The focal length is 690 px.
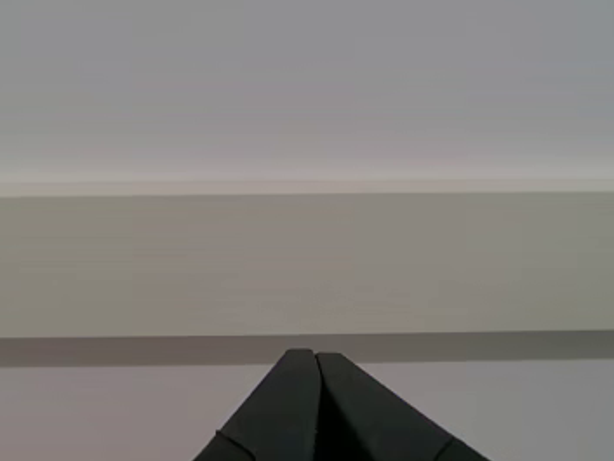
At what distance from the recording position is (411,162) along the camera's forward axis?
0.953 feet

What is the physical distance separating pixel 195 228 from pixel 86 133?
2.23 inches

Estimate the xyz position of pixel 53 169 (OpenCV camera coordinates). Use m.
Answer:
(-0.099, -0.024, 0.261)

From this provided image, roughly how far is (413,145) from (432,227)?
35 mm

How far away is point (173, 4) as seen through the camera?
0.26m

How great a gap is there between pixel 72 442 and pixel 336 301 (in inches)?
4.88

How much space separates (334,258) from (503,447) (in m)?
0.12

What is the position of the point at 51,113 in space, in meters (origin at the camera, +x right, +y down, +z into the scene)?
(-0.099, -0.045, 0.259)

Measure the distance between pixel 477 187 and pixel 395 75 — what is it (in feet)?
0.19

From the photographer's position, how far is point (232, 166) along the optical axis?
0.903 feet

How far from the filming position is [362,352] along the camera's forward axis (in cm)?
29.3

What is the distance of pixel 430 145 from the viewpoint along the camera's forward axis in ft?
0.96

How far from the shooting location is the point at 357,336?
29.2cm

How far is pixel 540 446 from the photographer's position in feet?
1.03

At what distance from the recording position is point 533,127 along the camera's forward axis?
0.985 feet

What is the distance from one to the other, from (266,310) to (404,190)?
7.5 cm

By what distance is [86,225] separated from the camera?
0.862 feet

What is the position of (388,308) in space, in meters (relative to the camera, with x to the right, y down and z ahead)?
(0.034, 0.033, 0.293)
